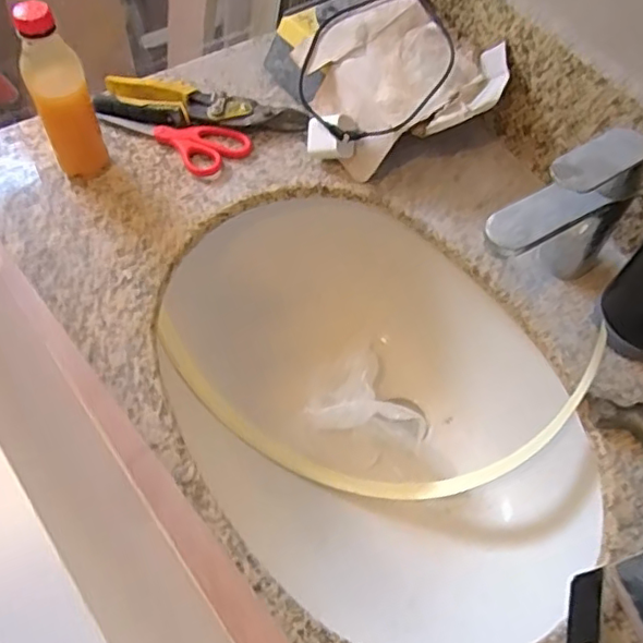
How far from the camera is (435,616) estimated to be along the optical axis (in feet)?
2.031

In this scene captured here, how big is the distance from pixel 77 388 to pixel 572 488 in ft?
1.524

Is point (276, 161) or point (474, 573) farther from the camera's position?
point (276, 161)

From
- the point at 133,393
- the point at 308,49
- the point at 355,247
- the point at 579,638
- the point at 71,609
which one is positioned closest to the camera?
the point at 71,609

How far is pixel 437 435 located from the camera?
744 millimetres

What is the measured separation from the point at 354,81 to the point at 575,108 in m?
0.232

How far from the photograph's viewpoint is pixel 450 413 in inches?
29.21

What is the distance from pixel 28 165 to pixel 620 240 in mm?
615

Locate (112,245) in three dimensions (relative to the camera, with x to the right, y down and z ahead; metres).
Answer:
(-0.203, -0.074, 0.626)

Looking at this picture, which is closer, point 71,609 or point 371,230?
point 71,609

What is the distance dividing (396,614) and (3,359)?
16.78 inches

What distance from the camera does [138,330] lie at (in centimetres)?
57.8

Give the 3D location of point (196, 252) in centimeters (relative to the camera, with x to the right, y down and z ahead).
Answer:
(-14.8, -8.3, 76.0)

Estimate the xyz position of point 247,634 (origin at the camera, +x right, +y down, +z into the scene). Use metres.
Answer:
(-0.049, 0.209, 0.443)

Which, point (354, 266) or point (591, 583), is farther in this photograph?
point (354, 266)

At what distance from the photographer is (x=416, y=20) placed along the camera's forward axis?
0.668 metres

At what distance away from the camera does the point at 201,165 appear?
67.8 cm

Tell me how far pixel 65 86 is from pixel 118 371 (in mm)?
267

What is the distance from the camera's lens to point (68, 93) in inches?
23.25

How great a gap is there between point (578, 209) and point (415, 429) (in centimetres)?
27.9

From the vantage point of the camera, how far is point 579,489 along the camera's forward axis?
62.2cm

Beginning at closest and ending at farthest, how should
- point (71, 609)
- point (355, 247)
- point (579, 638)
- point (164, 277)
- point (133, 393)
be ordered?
point (71, 609) < point (579, 638) < point (133, 393) < point (164, 277) < point (355, 247)

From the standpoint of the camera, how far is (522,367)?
699 millimetres
